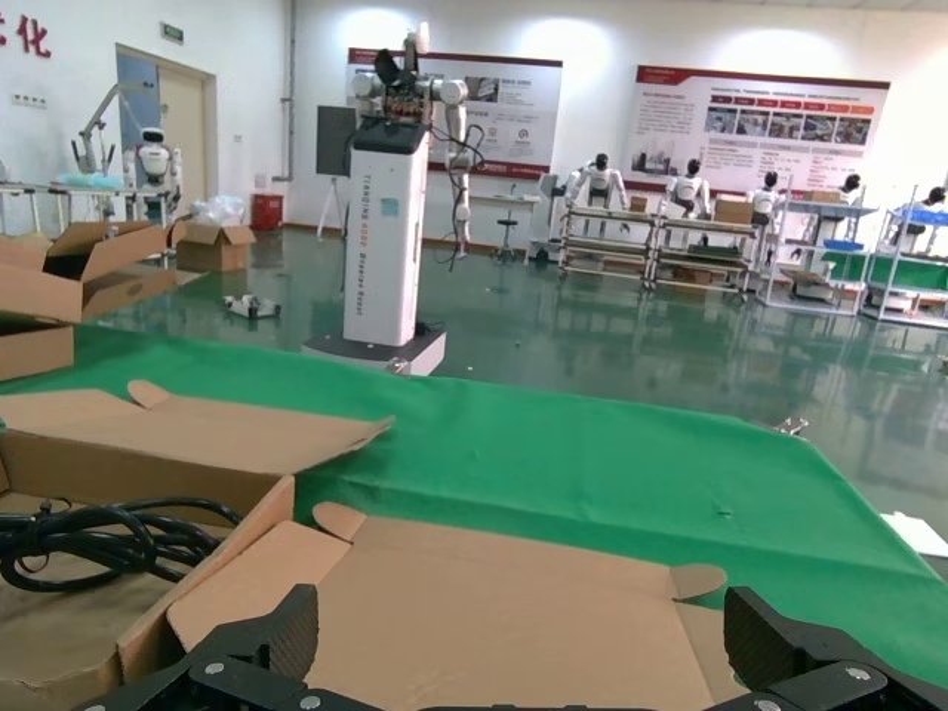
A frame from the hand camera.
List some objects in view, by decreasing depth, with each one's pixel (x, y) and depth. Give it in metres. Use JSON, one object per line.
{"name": "red box", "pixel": [267, 209], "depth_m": 6.929}
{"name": "white wall poster", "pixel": [516, 101], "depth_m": 6.371}
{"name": "metal rack", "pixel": [584, 255], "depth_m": 6.364}
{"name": "white humanoid robot", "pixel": [605, 182], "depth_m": 6.168}
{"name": "white wall poster", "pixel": [742, 126], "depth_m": 5.976}
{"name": "white humanoid robot", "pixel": [691, 191], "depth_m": 5.950}
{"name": "white humanoid robot", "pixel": [765, 200], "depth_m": 5.606}
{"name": "open cardboard box", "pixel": [200, 248], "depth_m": 5.484}
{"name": "white humanoid robot", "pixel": [159, 163], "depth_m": 5.443}
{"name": "metal rack", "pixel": [876, 307], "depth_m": 5.393}
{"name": "metal rack", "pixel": [64, 196], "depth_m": 4.755}
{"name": "white humanoid robot", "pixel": [402, 108], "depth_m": 2.622}
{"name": "open cardboard box", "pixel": [92, 270], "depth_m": 0.735}
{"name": "open cardboard box", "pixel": [86, 446], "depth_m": 0.445}
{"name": "open cardboard box", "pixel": [412, 615], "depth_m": 0.365}
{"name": "black cable", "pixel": [129, 538], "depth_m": 0.340}

